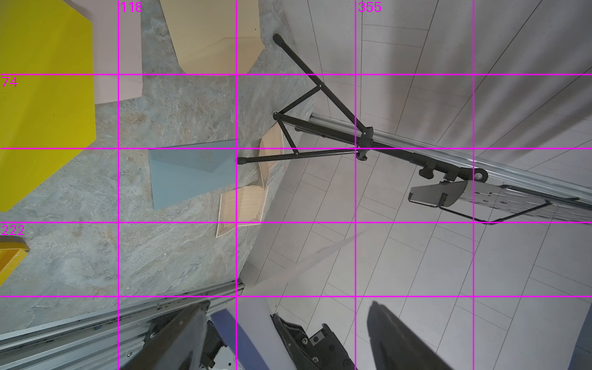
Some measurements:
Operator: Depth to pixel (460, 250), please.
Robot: 65.4cm
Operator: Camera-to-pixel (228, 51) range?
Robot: 39.8cm
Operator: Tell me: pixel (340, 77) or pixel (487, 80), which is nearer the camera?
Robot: pixel (487, 80)
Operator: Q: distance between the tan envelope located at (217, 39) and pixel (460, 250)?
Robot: 84.7cm
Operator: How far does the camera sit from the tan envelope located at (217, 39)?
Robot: 37.1cm
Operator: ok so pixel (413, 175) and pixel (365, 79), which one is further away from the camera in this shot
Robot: pixel (413, 175)
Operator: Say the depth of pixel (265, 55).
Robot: 49.4cm
